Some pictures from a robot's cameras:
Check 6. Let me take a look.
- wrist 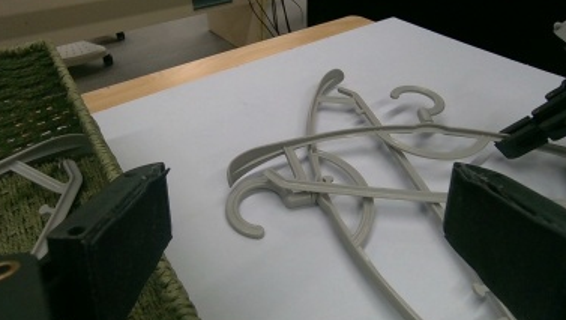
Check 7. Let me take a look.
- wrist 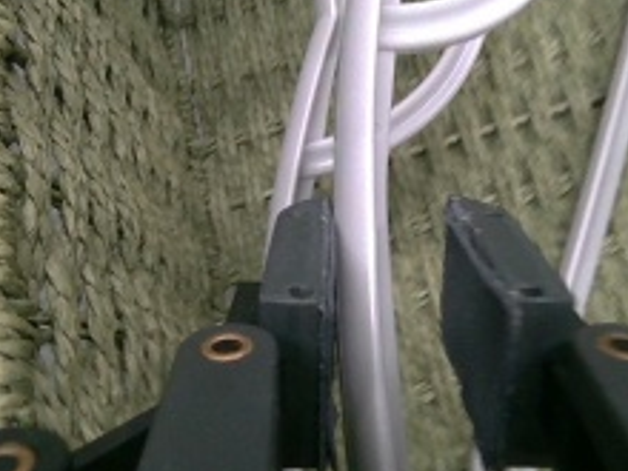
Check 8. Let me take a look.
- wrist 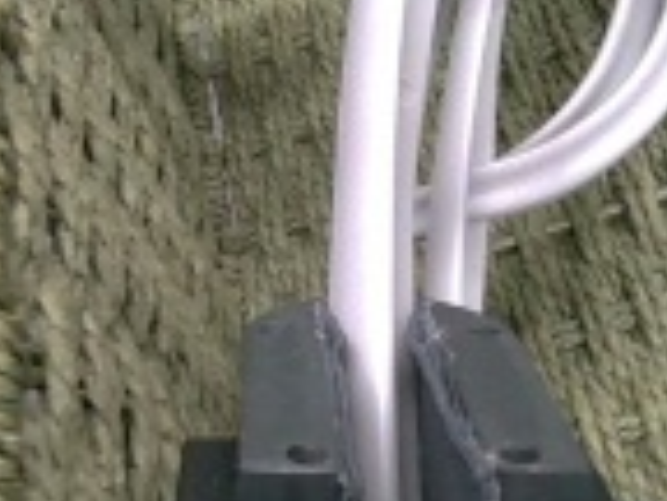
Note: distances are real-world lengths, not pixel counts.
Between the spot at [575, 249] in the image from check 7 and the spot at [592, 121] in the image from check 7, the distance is 4.5 cm.
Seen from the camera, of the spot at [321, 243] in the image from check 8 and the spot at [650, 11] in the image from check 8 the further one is the spot at [321, 243] in the image from check 8.
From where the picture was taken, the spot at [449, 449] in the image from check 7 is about 18.6 cm away.
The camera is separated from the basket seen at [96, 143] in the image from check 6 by 17.8 cm.
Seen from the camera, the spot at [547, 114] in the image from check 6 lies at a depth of 33.3 cm.
